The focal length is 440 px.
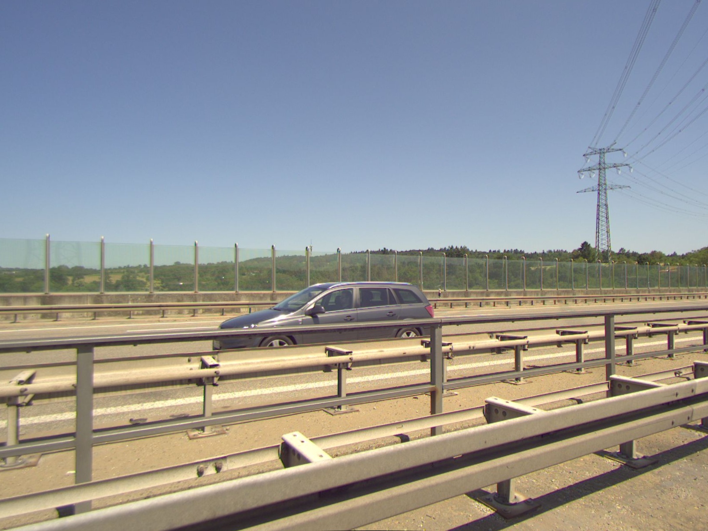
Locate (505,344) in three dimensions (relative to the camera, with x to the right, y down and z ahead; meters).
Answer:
(2.17, 1.09, 6.12)

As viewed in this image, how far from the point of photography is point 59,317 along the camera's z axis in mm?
18711

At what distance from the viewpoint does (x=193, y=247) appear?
2241 centimetres

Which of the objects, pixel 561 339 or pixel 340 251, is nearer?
pixel 561 339

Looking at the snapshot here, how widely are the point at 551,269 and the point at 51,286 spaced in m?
33.7

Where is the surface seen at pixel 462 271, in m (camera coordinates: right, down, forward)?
(7.85, 0.42, 31.14)

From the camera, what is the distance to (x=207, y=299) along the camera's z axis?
21250 millimetres

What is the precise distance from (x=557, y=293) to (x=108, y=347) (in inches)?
1248

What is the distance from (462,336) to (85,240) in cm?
1989

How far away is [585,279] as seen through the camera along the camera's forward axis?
37.4 meters

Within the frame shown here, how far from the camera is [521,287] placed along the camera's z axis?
33.3 m

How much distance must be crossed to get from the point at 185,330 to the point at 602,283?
37.1m

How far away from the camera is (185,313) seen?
21.0 metres

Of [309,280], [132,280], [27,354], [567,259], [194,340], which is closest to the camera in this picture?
[27,354]

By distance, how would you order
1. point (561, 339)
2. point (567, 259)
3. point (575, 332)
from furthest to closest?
point (567, 259), point (561, 339), point (575, 332)

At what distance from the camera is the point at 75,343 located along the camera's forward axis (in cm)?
1131

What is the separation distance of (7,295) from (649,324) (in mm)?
22532

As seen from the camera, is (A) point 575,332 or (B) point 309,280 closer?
(A) point 575,332

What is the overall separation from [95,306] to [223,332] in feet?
29.4

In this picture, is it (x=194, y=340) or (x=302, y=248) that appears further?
(x=302, y=248)

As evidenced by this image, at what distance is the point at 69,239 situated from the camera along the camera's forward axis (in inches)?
792

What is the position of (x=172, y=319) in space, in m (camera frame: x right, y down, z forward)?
(-7.82, 2.24, 19.31)

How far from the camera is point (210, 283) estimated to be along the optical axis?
22867 millimetres
